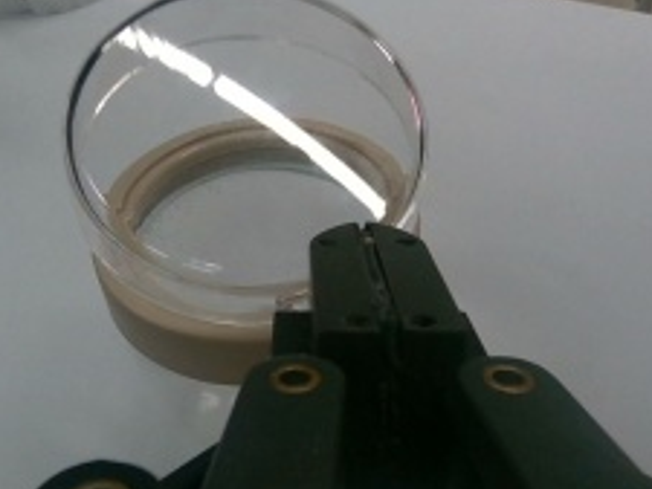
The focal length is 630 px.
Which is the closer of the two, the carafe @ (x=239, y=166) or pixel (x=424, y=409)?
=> pixel (x=424, y=409)
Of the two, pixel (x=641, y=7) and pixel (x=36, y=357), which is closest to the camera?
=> pixel (x=36, y=357)
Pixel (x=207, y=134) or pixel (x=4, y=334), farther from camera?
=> pixel (x=4, y=334)
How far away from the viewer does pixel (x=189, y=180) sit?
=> 171 mm
